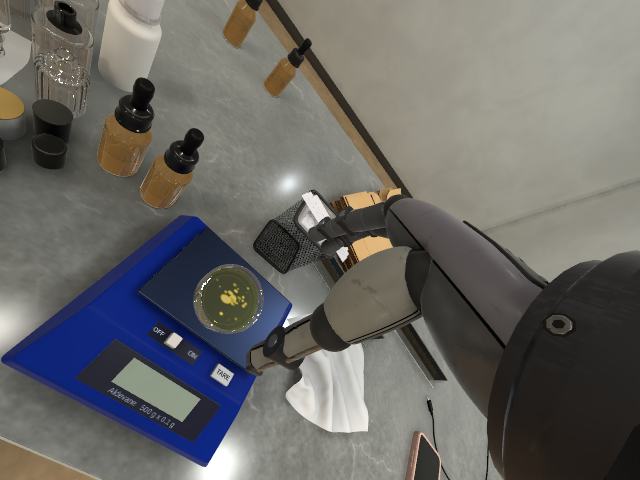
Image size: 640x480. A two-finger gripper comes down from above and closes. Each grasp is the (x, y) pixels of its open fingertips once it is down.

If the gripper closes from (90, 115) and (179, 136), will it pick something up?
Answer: No

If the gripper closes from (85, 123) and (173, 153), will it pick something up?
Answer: No

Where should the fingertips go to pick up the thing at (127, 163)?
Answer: [[90, 96], [174, 129]]

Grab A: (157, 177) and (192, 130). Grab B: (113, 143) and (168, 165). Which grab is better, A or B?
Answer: A

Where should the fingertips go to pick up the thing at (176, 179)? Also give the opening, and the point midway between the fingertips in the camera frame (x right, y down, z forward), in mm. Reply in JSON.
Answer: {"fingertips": [[139, 131], [218, 179]], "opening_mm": 67, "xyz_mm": [-119, -71, 221]}

